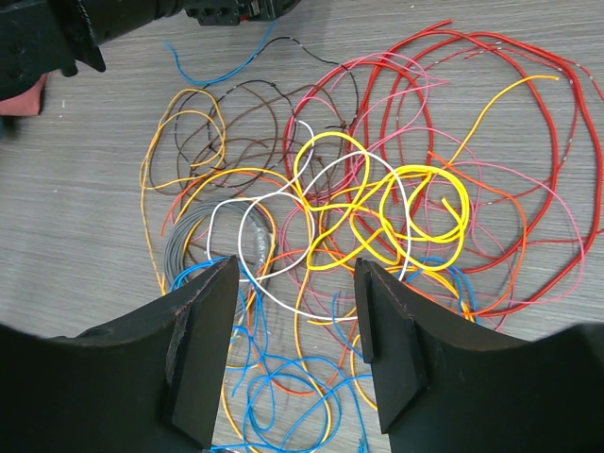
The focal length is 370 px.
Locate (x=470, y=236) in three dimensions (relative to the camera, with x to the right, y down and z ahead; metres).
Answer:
(0.135, 0.008, 0.297)

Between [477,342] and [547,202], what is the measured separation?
26.2 centimetres

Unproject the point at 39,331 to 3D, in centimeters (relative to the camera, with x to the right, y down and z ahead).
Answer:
(-30.8, 12.3, 42.7)

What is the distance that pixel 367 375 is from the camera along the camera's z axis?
30.0cm

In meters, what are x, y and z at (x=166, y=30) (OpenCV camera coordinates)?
(-0.166, -0.237, 0.444)

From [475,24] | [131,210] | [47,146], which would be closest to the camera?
[475,24]

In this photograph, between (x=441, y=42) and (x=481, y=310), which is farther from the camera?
(x=441, y=42)

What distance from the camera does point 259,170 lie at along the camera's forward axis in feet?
1.194

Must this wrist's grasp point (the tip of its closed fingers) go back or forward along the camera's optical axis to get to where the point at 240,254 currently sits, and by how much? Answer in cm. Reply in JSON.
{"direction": "forward", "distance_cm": 18.2}

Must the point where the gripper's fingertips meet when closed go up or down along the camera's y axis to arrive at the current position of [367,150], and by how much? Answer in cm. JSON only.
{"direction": "up", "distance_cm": 8.6}

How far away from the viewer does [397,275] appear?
0.300 metres

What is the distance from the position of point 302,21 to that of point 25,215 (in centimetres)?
41.5

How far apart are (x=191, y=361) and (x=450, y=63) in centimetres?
33.6

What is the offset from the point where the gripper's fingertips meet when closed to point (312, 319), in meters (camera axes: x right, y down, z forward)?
(0.011, 0.064, 0.177)

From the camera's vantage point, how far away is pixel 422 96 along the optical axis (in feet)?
1.067

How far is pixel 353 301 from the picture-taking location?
318 mm

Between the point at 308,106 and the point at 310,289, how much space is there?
17.8cm

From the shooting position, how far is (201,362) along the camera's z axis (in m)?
0.100

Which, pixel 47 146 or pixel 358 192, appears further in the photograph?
pixel 47 146

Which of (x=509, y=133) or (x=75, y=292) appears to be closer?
(x=509, y=133)

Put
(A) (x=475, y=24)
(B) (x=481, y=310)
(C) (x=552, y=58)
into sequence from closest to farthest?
1. (B) (x=481, y=310)
2. (C) (x=552, y=58)
3. (A) (x=475, y=24)

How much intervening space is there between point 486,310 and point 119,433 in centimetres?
28.2

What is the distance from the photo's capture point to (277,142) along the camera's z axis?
14.49 inches

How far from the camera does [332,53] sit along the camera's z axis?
36.6 centimetres

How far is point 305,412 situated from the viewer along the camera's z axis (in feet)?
1.035

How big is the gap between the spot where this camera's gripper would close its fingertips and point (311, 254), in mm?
172

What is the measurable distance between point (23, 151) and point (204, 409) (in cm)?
54.1
